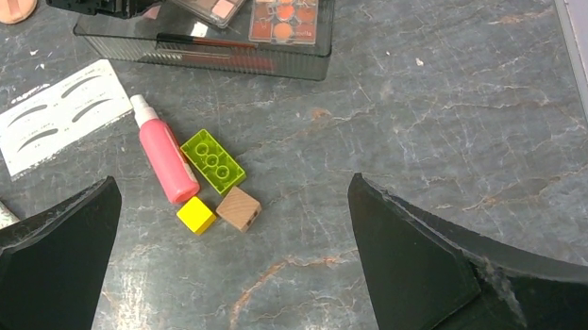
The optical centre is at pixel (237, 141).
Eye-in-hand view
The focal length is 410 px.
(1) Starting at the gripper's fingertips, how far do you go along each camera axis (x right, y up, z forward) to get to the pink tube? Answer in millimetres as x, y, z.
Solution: (-62, -10, 243)
